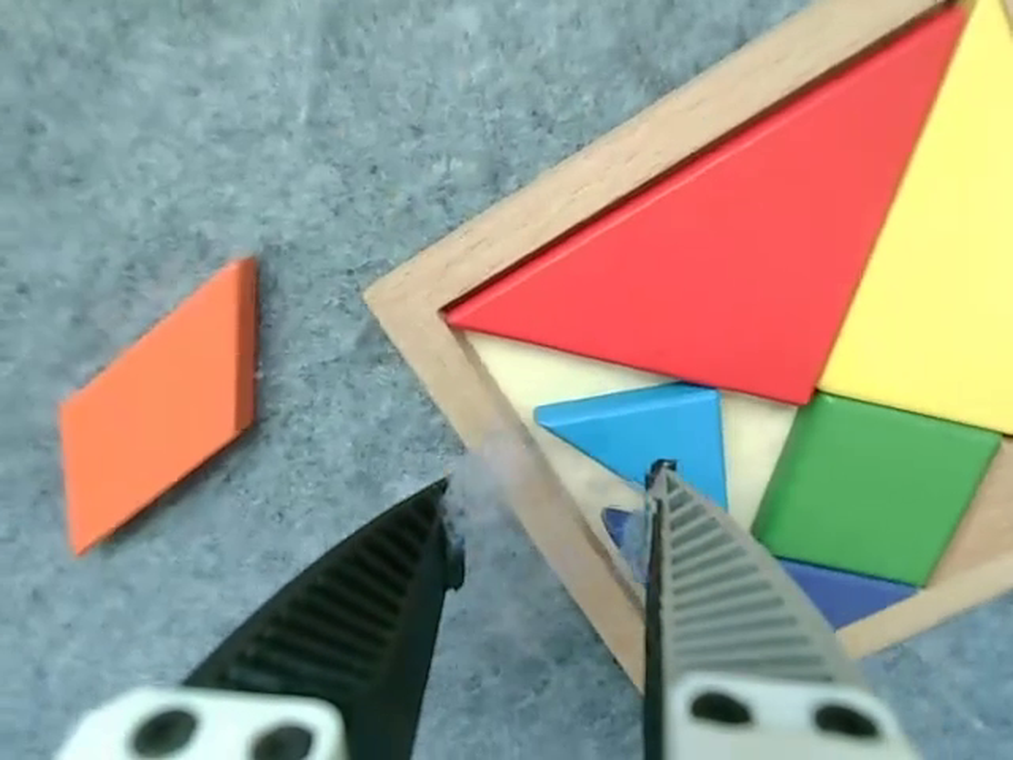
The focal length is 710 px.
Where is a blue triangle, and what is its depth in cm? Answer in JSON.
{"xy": [652, 437], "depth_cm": 13.4}
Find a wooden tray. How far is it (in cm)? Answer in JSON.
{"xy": [523, 239], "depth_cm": 12.2}
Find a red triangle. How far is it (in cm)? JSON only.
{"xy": [713, 252], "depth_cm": 12.1}
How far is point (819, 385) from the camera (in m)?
0.13
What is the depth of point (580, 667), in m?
0.16
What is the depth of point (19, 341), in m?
0.14
